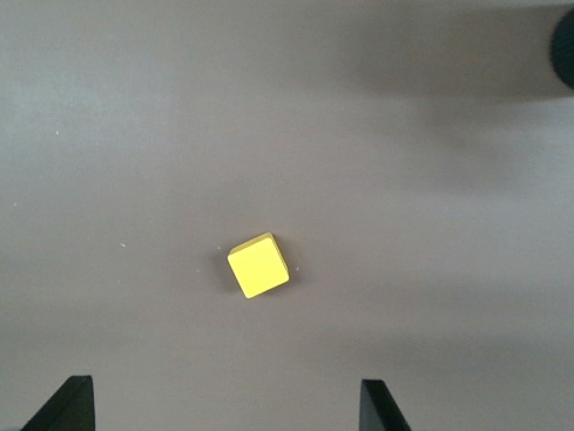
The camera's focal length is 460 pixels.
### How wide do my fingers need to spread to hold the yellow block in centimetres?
Somewhere near 5.1 centimetres.

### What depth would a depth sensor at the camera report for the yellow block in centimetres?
About 46.8 centimetres from the camera.

